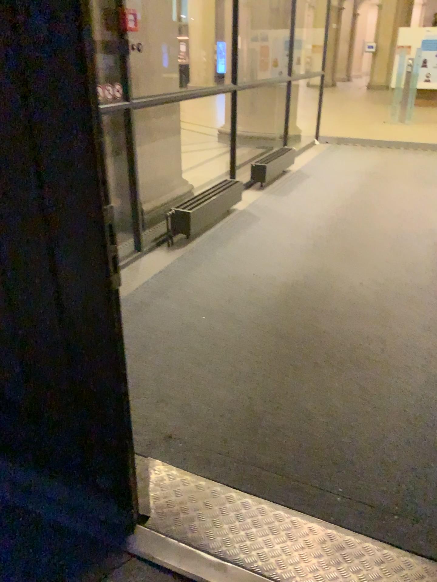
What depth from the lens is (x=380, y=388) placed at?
2.35m

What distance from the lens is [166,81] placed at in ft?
14.4

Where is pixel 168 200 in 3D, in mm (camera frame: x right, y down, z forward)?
(-468, -807, 4609)

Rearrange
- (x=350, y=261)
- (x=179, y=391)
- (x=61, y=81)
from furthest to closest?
1. (x=350, y=261)
2. (x=179, y=391)
3. (x=61, y=81)

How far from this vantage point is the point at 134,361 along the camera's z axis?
2543 millimetres

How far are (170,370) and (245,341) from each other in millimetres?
488

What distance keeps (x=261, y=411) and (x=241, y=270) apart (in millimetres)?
1544

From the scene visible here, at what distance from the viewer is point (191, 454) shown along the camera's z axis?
76.6 inches

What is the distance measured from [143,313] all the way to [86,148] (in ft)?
6.54

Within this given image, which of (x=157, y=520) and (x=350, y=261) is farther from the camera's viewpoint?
(x=350, y=261)

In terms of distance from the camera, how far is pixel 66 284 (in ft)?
4.14

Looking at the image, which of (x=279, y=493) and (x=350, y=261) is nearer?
(x=279, y=493)

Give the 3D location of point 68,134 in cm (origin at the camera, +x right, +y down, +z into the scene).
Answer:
(-33, -33, 106)

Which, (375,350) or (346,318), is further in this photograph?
(346,318)

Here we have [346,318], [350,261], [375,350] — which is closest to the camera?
[375,350]

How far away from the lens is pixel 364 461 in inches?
75.9

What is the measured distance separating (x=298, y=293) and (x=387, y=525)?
1.77 metres

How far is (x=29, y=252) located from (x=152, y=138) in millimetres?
3509

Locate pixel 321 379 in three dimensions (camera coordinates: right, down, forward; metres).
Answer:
(0.52, 0.47, 2.41)

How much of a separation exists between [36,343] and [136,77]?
3.45 m

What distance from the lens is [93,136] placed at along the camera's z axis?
1047 mm

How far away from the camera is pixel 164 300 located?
3152 millimetres

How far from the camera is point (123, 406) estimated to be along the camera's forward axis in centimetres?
137
